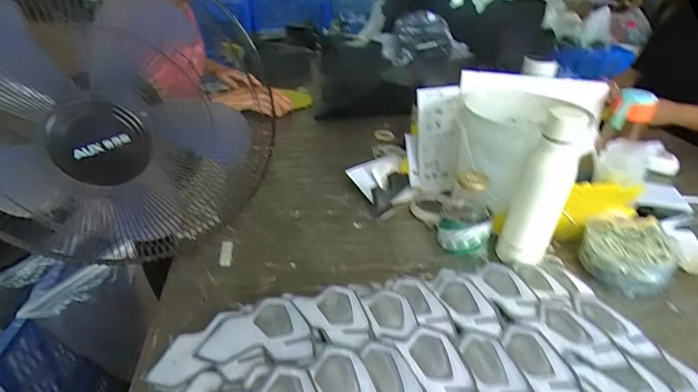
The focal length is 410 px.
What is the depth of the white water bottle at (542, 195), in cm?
58.6
